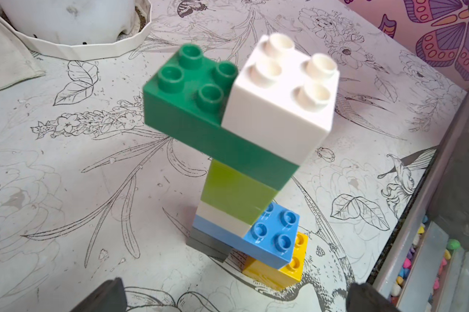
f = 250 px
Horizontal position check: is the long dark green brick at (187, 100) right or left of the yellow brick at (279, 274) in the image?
left

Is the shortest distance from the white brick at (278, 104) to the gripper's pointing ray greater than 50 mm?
yes

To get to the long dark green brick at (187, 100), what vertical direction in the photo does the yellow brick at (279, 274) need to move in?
up

